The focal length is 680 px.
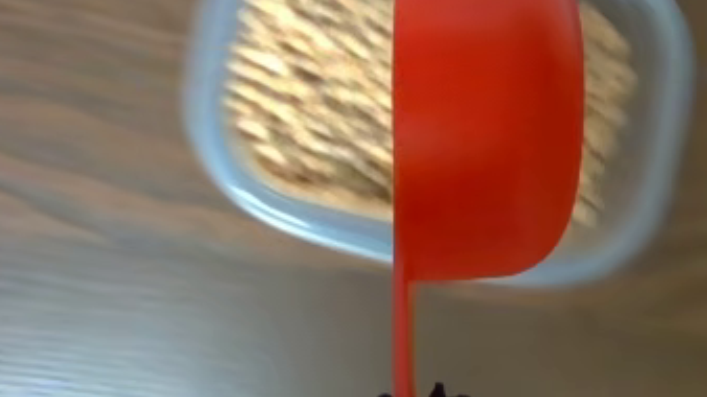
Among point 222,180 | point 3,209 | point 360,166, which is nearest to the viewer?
point 222,180

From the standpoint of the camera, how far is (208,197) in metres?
0.283

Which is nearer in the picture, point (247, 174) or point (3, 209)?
point (247, 174)

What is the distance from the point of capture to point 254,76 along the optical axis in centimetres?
22.3

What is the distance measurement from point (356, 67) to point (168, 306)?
12.6 centimetres

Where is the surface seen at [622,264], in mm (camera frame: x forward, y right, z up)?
(303, 124, -30)

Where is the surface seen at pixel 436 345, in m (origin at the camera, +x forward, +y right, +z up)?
(0.294, 0.037, -0.065)

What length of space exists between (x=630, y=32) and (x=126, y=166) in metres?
0.200

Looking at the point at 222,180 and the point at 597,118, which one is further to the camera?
the point at 597,118

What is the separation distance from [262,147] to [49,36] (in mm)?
113

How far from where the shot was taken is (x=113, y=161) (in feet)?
0.913

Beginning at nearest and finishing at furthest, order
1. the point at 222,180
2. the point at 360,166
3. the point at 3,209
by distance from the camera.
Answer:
the point at 222,180 → the point at 360,166 → the point at 3,209

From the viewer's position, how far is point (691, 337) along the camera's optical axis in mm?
307

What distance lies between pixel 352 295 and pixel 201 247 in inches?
2.58

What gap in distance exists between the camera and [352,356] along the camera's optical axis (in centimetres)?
29.0

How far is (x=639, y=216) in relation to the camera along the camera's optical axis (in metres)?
0.229

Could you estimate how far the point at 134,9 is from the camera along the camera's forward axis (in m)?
0.278

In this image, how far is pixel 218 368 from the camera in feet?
0.932

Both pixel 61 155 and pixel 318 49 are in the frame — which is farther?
pixel 61 155

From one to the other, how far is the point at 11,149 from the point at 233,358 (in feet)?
0.395

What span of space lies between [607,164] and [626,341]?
0.335 ft

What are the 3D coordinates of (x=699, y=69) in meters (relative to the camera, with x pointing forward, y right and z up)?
(0.307, 0.161, 0.060)

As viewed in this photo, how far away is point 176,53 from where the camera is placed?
28.0 centimetres
